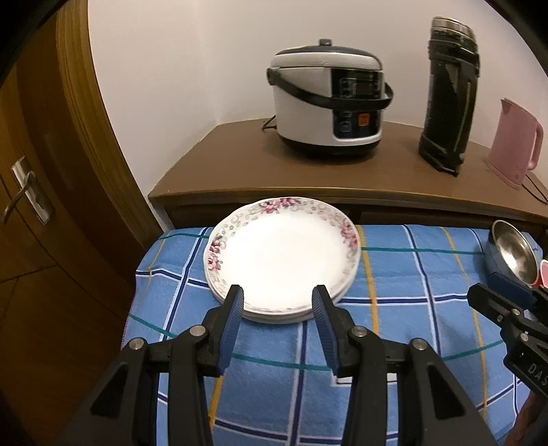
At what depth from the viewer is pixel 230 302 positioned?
10.0cm

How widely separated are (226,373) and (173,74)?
561mm

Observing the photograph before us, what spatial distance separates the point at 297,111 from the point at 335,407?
0.386m

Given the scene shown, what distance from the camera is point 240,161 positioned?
38.1 centimetres

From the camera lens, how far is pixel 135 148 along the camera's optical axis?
0.286 m

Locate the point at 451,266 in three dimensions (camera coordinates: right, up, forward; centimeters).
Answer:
(25.1, -4.3, 22.2)

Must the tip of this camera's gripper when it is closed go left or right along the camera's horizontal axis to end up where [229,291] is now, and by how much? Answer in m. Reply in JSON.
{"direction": "left", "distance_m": 0.025}

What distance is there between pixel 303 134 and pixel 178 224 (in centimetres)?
29.5

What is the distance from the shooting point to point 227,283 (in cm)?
22.6

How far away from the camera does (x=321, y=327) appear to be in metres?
0.096

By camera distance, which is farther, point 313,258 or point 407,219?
point 407,219

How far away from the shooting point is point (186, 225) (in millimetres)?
393

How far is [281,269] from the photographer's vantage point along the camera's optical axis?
0.252 m

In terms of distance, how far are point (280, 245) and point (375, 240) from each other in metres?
0.134

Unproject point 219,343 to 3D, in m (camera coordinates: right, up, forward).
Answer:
(-0.022, -0.042, 0.073)

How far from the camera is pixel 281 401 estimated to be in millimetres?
154

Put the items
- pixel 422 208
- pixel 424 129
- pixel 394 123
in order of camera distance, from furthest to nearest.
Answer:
1. pixel 394 123
2. pixel 424 129
3. pixel 422 208

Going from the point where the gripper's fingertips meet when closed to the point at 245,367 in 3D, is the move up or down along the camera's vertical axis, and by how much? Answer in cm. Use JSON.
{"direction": "down", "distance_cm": 9.7}

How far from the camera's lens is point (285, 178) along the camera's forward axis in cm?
31.9

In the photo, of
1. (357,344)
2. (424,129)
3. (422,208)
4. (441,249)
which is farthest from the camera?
(424,129)

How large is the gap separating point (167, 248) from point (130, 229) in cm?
8.3

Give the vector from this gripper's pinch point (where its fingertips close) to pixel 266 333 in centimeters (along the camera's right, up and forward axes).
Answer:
(-0.9, -6.8, 7.5)

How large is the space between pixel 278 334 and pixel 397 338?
13.0 centimetres

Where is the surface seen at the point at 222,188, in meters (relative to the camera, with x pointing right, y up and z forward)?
(-0.085, 0.075, 0.319)

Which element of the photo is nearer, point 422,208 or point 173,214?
point 422,208

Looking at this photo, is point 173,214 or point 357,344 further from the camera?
point 173,214

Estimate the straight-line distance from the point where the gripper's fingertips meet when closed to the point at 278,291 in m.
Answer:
0.102
